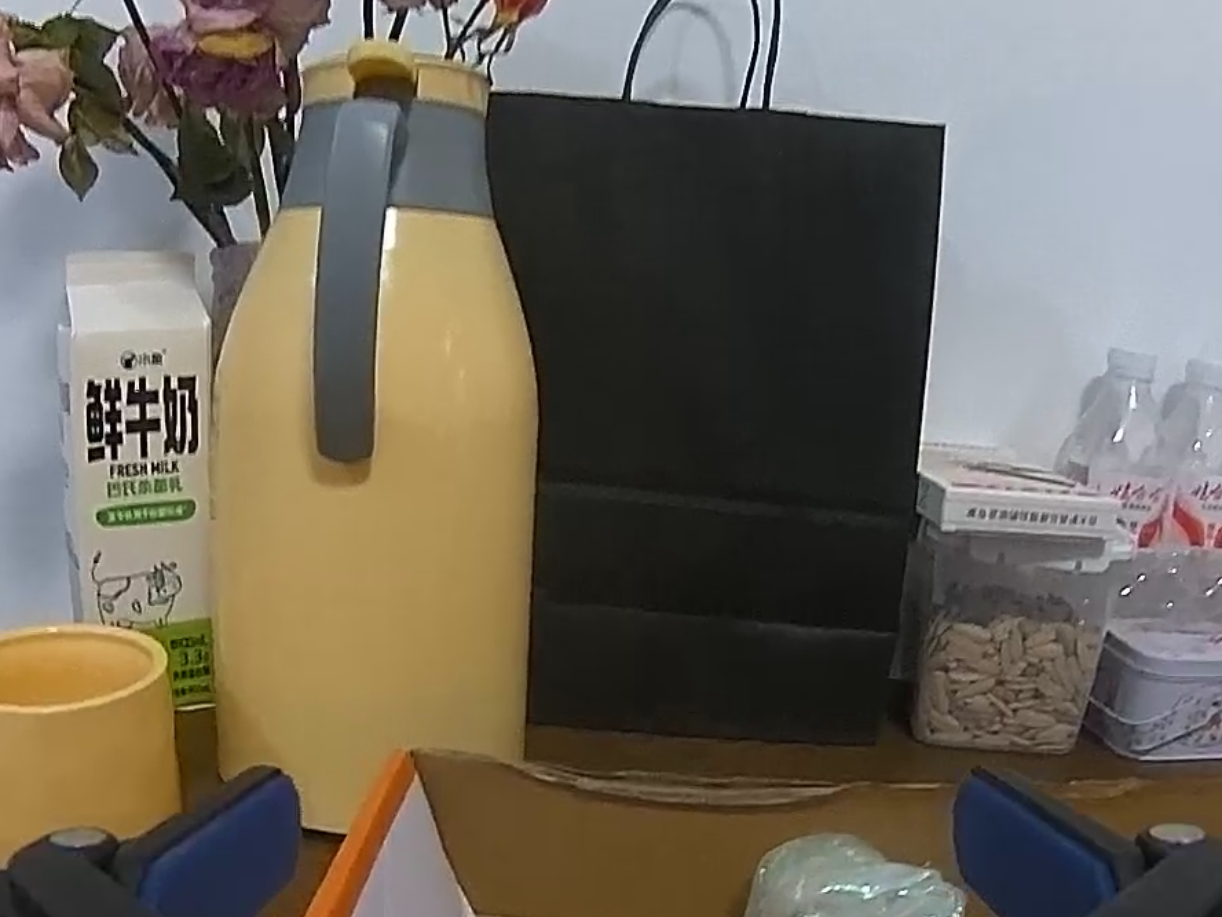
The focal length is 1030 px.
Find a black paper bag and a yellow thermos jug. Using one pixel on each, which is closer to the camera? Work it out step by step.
Black paper bag: pixel (719, 428), depth ≈ 51.6 cm
Yellow thermos jug: pixel (374, 456), depth ≈ 36.6 cm
Compare the depths: 36.6 < 51.6
Closer: yellow thermos jug
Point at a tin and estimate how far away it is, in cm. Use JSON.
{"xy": [1186, 697], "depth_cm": 51.4}
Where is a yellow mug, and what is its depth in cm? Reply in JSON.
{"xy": [51, 731], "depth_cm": 31.2}
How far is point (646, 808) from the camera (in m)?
0.331
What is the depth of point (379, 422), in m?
0.362
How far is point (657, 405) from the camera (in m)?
0.518
